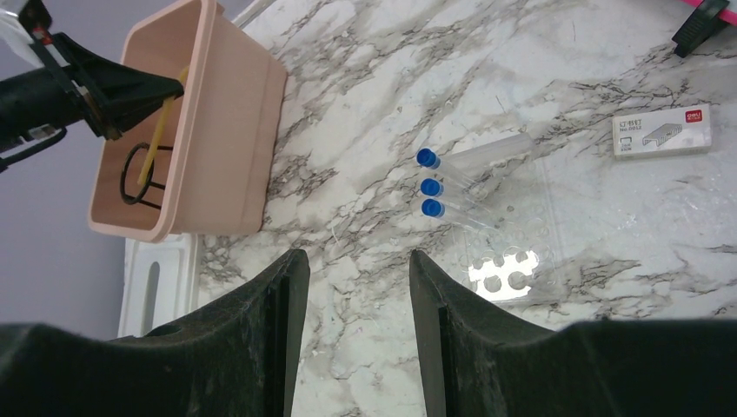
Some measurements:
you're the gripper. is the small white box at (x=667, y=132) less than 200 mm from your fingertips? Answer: No.
